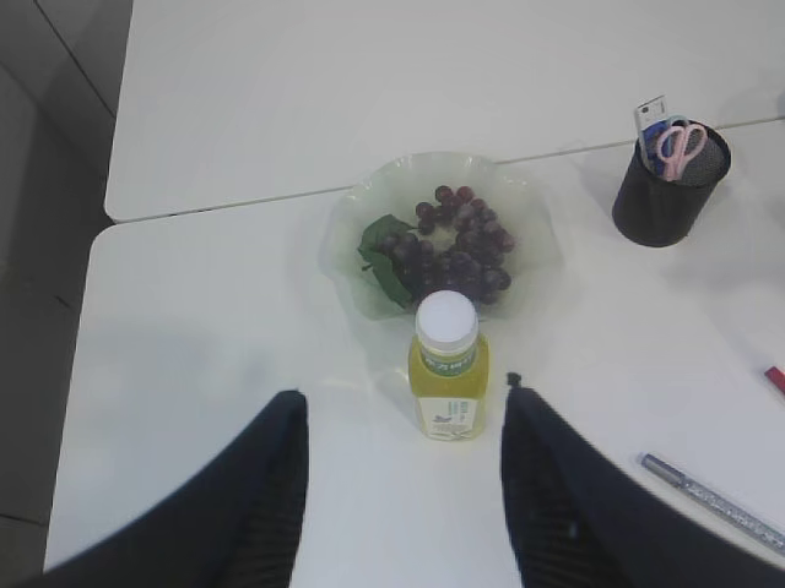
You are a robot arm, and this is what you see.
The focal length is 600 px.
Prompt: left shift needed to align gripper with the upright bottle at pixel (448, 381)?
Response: No.

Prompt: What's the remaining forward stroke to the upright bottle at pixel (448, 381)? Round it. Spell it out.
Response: Twenty-eight centimetres.

